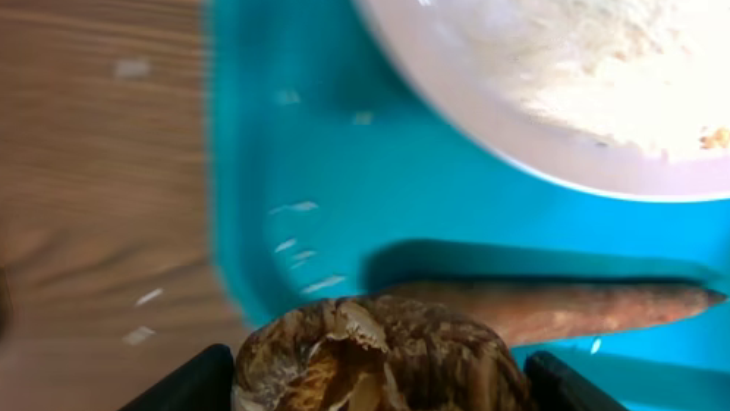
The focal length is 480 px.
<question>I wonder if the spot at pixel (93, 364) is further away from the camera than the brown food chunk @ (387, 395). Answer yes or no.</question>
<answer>Yes</answer>
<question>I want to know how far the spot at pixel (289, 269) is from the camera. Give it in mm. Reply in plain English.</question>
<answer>As far as I can tell, the spot at pixel (289, 269) is 182 mm from the camera.</answer>
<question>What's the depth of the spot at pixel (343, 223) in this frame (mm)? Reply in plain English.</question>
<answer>As far as I can tell, the spot at pixel (343, 223) is 172 mm from the camera.</answer>
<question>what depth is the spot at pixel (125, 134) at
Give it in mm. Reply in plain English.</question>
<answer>The spot at pixel (125, 134) is at a depth of 171 mm.</answer>
